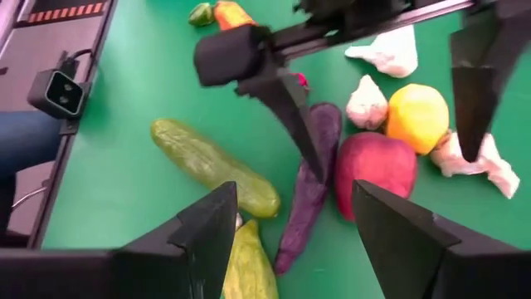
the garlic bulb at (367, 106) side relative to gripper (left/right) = right
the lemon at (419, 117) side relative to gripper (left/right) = right
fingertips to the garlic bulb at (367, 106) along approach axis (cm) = 16.1
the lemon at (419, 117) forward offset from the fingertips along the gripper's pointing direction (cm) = 13.2
